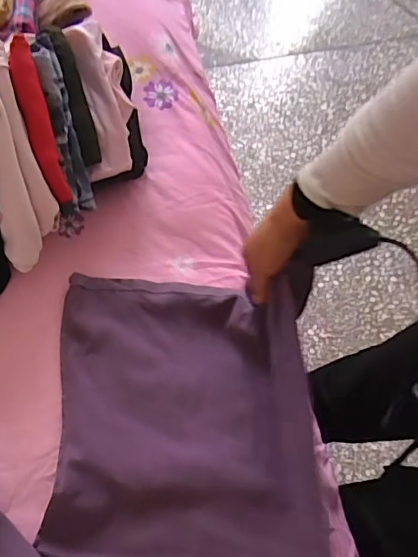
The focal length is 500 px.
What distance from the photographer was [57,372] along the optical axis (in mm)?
646

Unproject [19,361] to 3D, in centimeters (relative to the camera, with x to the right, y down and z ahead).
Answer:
(-25.9, 11.5, 63.7)

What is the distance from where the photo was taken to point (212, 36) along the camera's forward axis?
1.702 metres

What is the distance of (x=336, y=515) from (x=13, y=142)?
65.5 cm

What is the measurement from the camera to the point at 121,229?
0.761 meters

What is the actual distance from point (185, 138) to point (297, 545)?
59.5cm

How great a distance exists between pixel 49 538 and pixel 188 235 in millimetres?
463

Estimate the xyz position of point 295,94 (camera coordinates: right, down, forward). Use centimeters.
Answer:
(22.8, -54.1, 165.3)

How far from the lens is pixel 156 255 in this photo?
758mm

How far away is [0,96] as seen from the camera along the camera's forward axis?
0.579 m

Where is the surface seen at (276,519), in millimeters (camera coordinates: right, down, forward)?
(72, 288, 608)

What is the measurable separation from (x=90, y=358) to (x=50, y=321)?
0.077 meters

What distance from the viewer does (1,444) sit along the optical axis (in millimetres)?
587

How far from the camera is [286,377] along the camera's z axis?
66.5 centimetres

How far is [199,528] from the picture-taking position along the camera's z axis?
594mm

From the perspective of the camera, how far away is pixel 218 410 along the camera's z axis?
2.181 ft

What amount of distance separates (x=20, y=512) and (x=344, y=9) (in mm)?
1827
